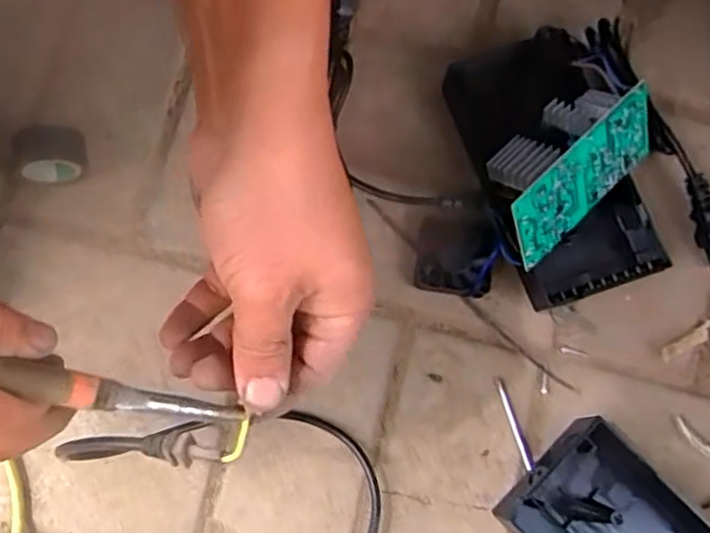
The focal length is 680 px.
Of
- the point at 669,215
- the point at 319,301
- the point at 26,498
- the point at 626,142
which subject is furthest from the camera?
the point at 669,215

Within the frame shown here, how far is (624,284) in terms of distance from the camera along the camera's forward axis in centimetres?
50.1

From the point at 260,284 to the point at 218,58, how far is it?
8.1cm

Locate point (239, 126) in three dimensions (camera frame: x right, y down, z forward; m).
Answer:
(-0.041, -0.048, 0.235)

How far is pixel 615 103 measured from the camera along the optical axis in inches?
17.64

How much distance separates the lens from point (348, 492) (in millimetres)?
439

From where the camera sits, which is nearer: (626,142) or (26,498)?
(26,498)

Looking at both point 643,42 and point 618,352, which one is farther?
point 643,42

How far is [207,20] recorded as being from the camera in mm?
241

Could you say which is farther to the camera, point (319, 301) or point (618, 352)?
point (618, 352)

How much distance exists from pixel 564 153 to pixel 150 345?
0.942ft

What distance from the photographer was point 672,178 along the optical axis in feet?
1.679

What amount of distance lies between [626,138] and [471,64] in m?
0.119

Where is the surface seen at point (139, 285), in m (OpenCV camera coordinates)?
(-0.150, 0.014, 0.456)

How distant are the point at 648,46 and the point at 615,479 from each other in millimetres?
314

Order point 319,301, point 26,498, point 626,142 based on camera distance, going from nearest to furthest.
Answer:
1. point 319,301
2. point 26,498
3. point 626,142

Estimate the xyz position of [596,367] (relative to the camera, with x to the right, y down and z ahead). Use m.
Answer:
(0.161, 0.070, 0.483)

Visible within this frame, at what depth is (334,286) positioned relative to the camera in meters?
0.253

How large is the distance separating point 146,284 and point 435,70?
25.9cm

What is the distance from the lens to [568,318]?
488 mm

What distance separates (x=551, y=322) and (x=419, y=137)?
0.525ft

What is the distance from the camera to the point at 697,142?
0.532m

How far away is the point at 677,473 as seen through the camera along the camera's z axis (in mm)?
471
